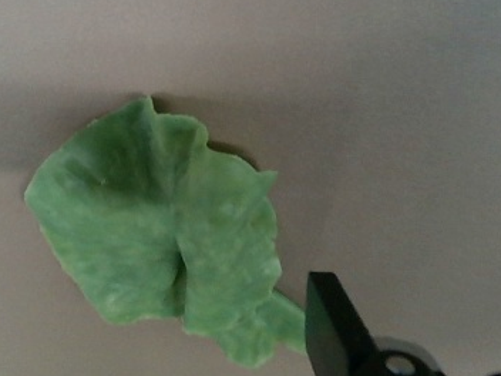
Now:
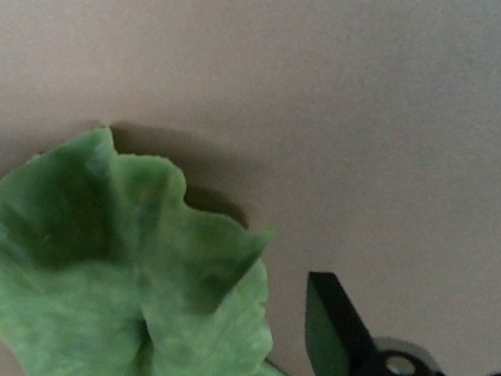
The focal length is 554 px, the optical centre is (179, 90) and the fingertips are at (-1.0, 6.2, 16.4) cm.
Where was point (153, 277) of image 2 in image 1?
[185, 211]
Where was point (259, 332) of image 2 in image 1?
[270, 261]
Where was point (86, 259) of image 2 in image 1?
[133, 200]
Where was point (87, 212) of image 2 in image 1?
[134, 161]
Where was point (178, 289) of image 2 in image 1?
[204, 217]
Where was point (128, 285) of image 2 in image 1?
[166, 220]
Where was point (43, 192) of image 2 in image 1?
[100, 148]
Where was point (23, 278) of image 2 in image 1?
[86, 216]
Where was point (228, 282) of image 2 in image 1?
[243, 216]
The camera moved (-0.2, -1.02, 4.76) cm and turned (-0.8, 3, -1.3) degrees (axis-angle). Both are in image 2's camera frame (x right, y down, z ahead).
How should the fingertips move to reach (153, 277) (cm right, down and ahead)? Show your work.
Match in image 1: (185, 211)
Lens distortion: small
With the camera's turn undone = (185, 211) rotated by (0.8, -3, 1.3) degrees = (153, 203)
Disparity in y = 203 - 277 = -74 px
Pixels from centre = 203 - 90 = 113 px
Depth = (focal length * move down - pixels from centre * move ahead) / disparity = (554 * (-1.02) - 113 * 4.76) / (-74) = (-565.08 - 537.88) / (-74) = -1102.96 / (-74) = 14.9 cm
Right of the camera = (x - centre x) * depth / focal length = (153 - 179) * 14.9 / 554 = -0.7 cm
Down from the camera = (y - centre y) * depth / focal length = (277 - 90) * 14.9 / 554 = 5.0 cm
From the fingertips = (right, down, depth) - fingertips = (-0.7, 5.0, 14.9) - (-1.0, 6.2, 16.4) = (0.3, -1.2, -1.5) cm
If I closed now, would that point be between the fingertips? maybe
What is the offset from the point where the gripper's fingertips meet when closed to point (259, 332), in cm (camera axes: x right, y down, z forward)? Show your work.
Match in image 1: (270, 261)
Lens distortion: small
With the camera's turn undone = (270, 261) rotated by (0.8, -3, 1.3) degrees = (236, 253)
Disparity in y = 253 - 332 = -79 px
Pixels from centre = 253 - 90 = 163 px
Depth = (focal length * move down - pixels from centre * move ahead) / disparity = (554 * (-1.02) - 163 * 4.76) / (-79) = (-565.08 - 775.88) / (-79) = -1340.96 / (-79) = 17.0 cm
Right of the camera = (x - centre x) * depth / focal length = (259 - 179) * 17.0 / 554 = 2.5 cm
Down from the camera = (y - centre y) * depth / focal length = (332 - 90) * 17.0 / 554 = 7.4 cm
From the fingertips = (right, down, depth) - fingertips = (2.5, 7.4, 17.0) - (-1.0, 6.2, 16.4) = (3.5, 1.2, 0.6) cm
If I closed now, would that point be between the fingertips? maybe
